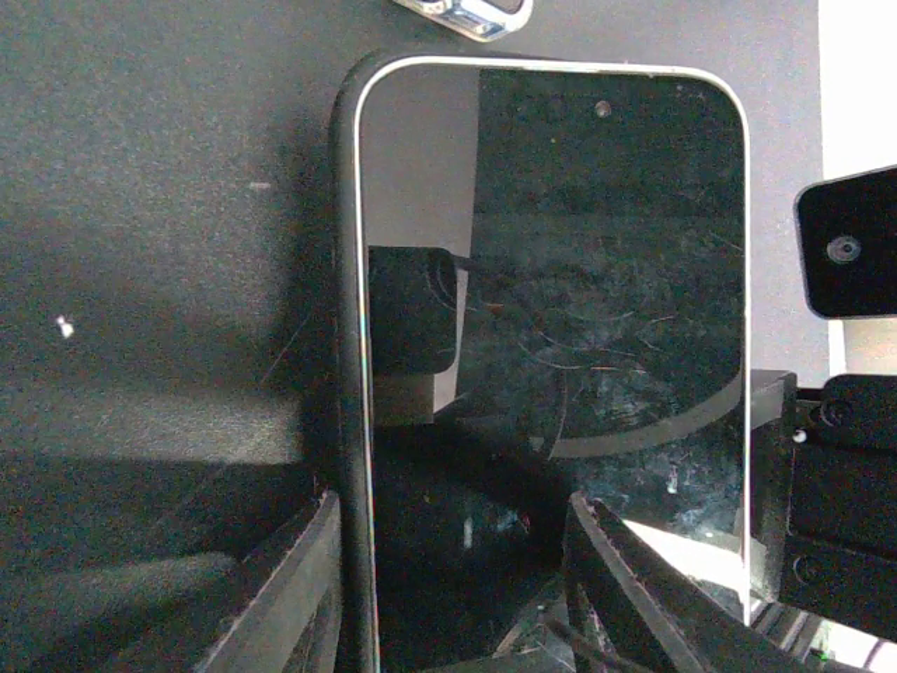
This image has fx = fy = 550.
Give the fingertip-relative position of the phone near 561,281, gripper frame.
Right: 2.0 centimeters, then up: 3.7 centimeters, then forward: 2.4 centimeters
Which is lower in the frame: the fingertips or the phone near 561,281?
The fingertips
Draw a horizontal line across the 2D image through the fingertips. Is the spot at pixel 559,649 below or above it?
Below
